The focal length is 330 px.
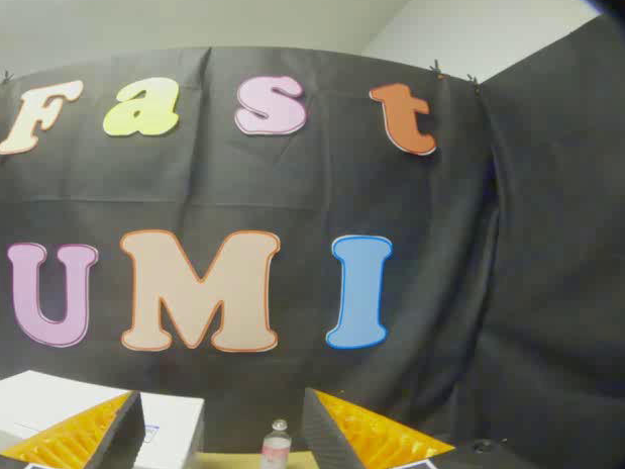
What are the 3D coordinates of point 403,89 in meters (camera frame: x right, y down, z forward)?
(0.312, -0.505, 0.897)

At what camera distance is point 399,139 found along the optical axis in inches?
33.67

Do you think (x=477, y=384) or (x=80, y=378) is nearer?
(x=80, y=378)

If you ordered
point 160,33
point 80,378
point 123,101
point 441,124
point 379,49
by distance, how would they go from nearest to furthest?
1. point 80,378
2. point 123,101
3. point 441,124
4. point 160,33
5. point 379,49

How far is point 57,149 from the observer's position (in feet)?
2.144

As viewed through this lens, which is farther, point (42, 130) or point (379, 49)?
point (379, 49)

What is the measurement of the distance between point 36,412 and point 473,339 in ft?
3.565

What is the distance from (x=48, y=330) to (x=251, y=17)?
2.037 m

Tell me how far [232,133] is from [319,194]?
0.279 m

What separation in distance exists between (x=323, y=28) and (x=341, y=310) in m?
1.933

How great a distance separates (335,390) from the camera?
72.8 centimetres

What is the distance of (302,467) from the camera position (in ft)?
2.018

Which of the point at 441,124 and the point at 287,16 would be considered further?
the point at 287,16

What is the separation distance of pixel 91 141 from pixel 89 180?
13.6cm

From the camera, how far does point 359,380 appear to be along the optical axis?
747 mm

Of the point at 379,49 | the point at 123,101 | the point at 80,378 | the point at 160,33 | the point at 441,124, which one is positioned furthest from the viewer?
the point at 379,49

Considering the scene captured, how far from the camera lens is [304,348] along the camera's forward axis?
0.724 metres

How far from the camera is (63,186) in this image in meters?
0.642

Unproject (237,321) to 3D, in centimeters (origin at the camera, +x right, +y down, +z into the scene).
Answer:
(-16.3, 22.4, 69.2)

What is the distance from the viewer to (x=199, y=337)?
665mm

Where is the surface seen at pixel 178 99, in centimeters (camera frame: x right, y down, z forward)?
(-33.8, -43.0, 76.2)

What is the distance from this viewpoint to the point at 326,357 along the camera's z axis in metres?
0.735

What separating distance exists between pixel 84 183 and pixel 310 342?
724 millimetres
